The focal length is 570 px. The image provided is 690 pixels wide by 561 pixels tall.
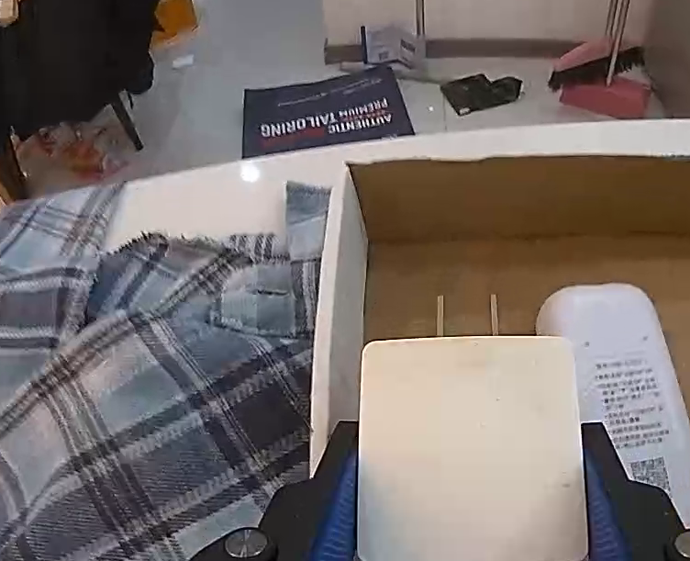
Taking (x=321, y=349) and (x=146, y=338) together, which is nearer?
(x=321, y=349)

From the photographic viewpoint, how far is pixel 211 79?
165.0cm

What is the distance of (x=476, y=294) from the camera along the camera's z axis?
18.1 centimetres

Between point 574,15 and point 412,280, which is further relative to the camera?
point 574,15

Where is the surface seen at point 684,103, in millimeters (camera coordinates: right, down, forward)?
(827, -458, 1177)

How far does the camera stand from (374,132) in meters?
1.370

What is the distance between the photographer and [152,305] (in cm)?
18.2

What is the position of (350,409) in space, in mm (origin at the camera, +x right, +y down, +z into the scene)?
(1, 34, 145)

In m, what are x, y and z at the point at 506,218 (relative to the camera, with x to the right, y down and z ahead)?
(0.053, -0.021, 0.182)

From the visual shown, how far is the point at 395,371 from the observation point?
11.4 cm

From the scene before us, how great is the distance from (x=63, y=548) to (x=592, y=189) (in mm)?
201

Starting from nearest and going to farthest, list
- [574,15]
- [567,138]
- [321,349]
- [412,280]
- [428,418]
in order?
[428,418] → [321,349] → [412,280] → [567,138] → [574,15]

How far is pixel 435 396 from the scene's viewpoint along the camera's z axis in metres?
0.110

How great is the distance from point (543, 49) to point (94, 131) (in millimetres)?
1302

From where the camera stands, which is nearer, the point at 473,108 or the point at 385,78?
the point at 473,108

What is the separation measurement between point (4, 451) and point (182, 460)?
2.69 inches

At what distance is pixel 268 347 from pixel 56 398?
74mm

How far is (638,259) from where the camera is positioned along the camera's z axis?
180 mm

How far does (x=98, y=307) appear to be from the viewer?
19.0 centimetres

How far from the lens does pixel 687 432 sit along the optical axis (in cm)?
13.2

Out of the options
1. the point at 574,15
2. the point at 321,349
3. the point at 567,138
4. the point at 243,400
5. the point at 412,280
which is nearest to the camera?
the point at 321,349

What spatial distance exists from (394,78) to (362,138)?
0.267 meters

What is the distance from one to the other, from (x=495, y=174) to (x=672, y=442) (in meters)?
0.097
